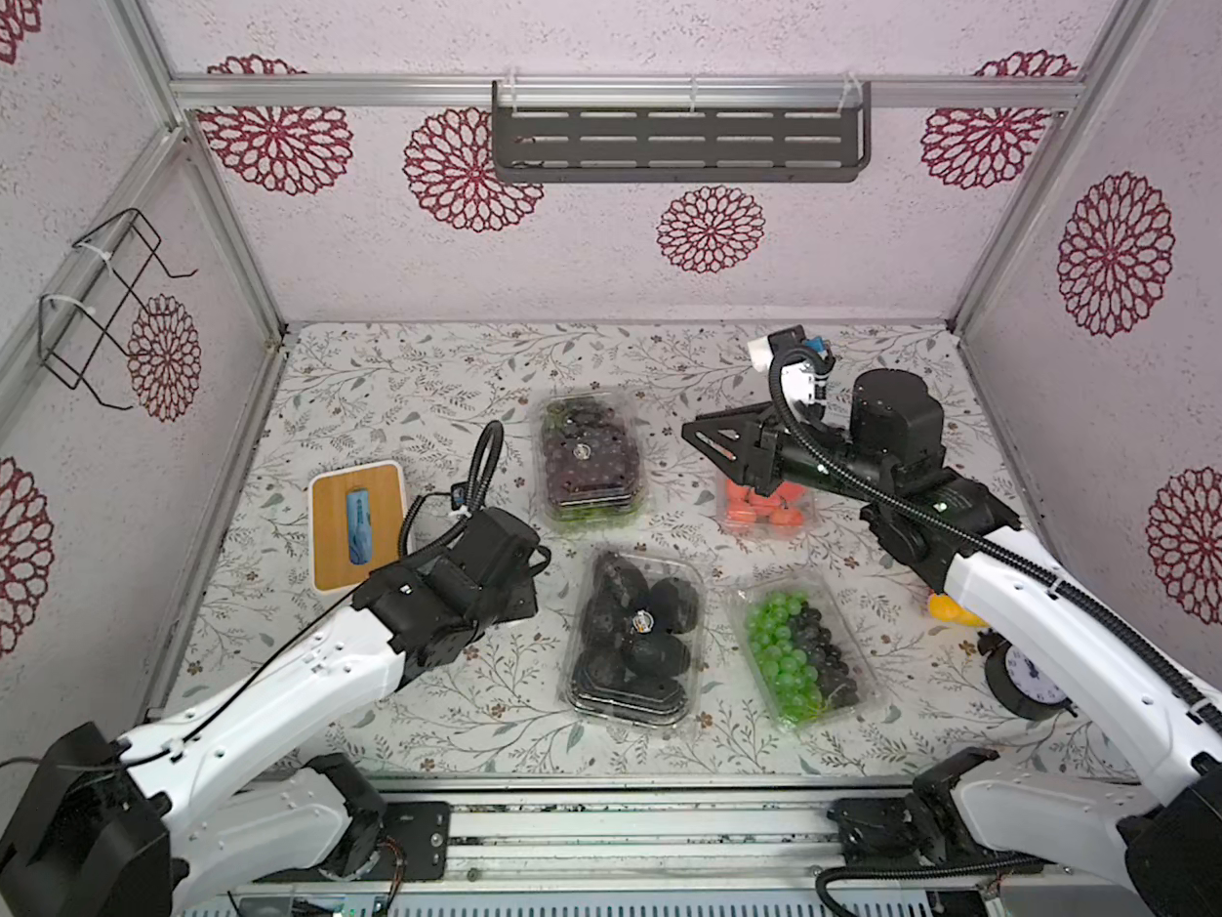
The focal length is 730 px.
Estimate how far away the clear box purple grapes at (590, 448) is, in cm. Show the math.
Endpoints: (545, 448), (635, 448)
Physical size ~ 12.8 cm
Apparent size = 635 - 545 = 90 px
Depth = focal length * physical size / apparent size = 730 * 12.8 / 90 = 103.8 cm
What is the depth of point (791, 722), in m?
0.769
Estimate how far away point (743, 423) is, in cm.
65.5
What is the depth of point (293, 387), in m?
1.166
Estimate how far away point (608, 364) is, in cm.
118.9
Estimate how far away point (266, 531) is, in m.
0.991
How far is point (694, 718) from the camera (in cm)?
83.9
